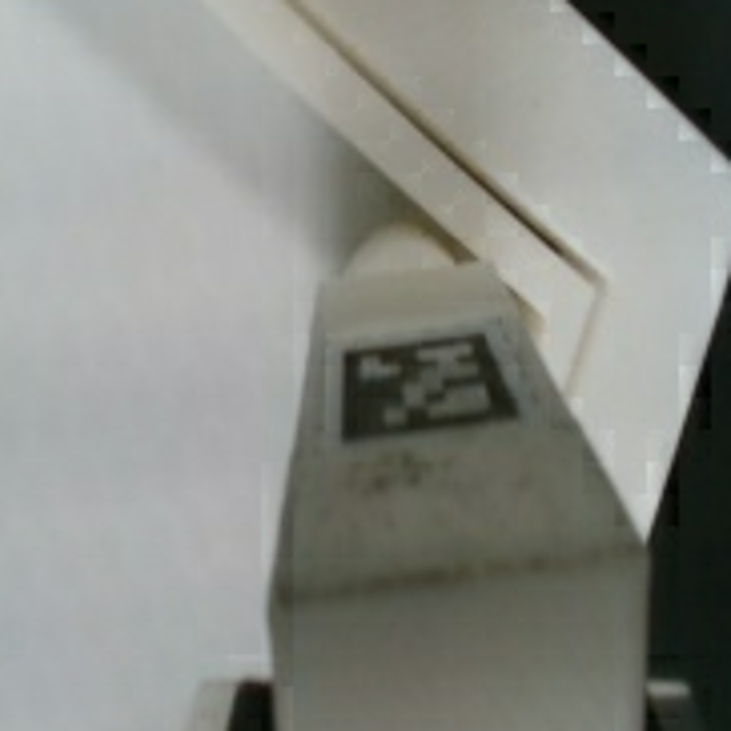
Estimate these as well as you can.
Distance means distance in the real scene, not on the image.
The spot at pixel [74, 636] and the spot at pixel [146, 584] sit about 1.8cm from each other.
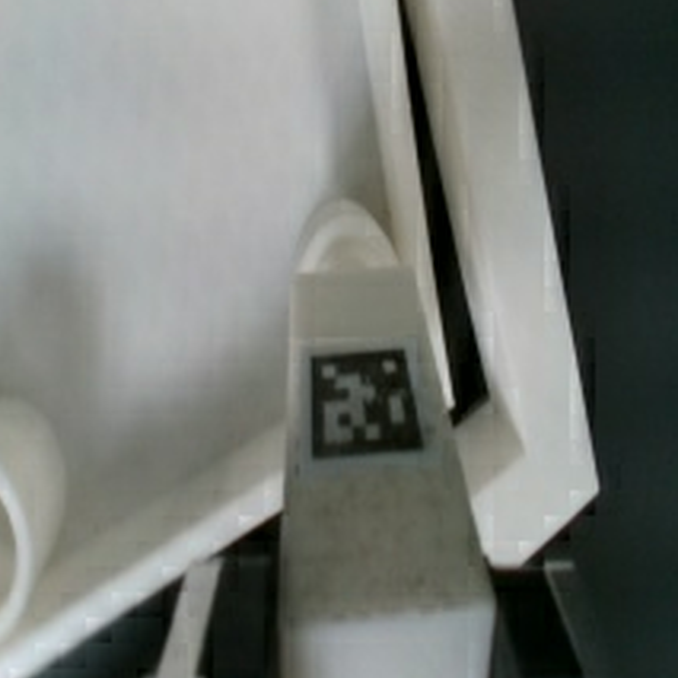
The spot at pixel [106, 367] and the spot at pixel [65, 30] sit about 5.9cm from each other.
